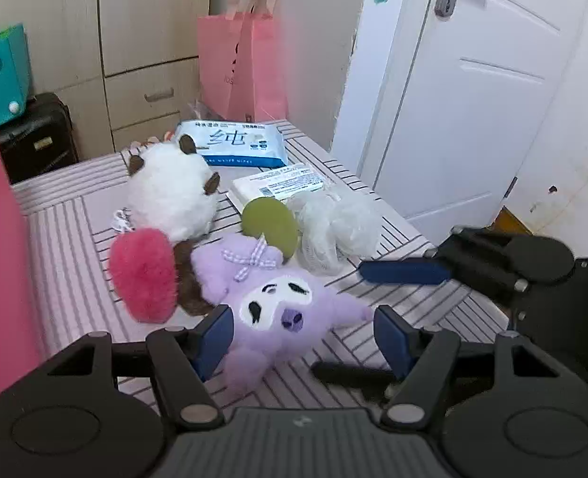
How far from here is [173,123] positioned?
1.102 m

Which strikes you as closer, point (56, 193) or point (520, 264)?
point (520, 264)

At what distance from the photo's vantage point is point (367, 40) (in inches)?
20.27

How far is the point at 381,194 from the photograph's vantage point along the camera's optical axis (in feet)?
2.710

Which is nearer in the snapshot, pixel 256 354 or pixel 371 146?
pixel 256 354

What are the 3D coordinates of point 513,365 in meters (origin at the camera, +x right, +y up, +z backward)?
(0.058, -0.034, -0.076)

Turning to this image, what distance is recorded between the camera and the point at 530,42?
2.240 feet

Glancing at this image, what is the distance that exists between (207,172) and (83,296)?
133mm

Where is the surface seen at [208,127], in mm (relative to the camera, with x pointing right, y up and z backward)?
(-99, 128, -383)

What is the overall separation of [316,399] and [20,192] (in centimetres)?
34.0

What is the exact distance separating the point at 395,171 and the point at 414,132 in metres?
0.106

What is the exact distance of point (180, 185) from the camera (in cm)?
23.8

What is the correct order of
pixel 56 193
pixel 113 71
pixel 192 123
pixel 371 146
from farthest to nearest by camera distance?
pixel 113 71
pixel 371 146
pixel 192 123
pixel 56 193

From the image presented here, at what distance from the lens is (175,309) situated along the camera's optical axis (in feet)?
0.763

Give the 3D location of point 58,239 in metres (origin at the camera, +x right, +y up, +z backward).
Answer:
(-0.201, -0.002, -0.254)

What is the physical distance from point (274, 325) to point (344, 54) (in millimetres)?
508

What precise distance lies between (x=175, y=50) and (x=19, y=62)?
19.59 inches

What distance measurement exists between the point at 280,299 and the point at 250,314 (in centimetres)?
2.0

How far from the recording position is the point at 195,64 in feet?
3.290

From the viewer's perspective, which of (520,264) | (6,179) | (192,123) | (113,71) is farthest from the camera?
(113,71)

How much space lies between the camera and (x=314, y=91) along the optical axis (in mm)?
640

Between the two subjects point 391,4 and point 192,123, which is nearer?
point 192,123

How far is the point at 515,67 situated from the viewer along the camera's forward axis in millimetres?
727
